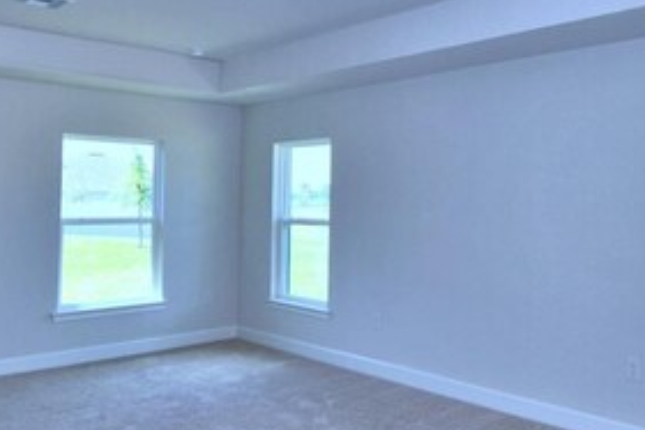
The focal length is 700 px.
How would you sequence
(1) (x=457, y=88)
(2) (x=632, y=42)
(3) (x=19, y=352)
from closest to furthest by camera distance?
(2) (x=632, y=42) → (1) (x=457, y=88) → (3) (x=19, y=352)

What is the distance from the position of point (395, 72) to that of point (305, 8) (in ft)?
2.95

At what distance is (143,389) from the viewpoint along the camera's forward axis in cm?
525

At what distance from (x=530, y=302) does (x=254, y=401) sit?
6.39 ft

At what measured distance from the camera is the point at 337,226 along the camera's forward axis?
231 inches

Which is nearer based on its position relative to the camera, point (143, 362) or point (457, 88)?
point (457, 88)

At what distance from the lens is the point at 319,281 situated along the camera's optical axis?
20.3 ft

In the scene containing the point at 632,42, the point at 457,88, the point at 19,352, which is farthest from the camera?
the point at 19,352

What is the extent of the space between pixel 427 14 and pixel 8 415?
3566mm

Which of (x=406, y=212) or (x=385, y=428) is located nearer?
(x=385, y=428)

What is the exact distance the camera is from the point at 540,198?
422 centimetres

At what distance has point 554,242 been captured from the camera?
4.14 metres

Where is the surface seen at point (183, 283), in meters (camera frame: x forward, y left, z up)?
(6.68, 1.22, -0.61)

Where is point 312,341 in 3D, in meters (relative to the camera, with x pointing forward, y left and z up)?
(6.10, 0.05, -1.06)

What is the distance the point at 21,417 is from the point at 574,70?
3.97 m

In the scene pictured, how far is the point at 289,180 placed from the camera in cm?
655

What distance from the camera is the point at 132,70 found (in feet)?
18.8

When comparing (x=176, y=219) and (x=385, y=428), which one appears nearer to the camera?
(x=385, y=428)

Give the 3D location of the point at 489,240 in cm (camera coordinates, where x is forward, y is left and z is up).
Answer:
(457, -112, -17)

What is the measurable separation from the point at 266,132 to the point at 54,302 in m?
2.24

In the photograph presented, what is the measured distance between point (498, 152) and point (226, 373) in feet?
8.90

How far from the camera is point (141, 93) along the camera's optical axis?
20.6 feet

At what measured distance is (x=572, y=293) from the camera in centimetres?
405
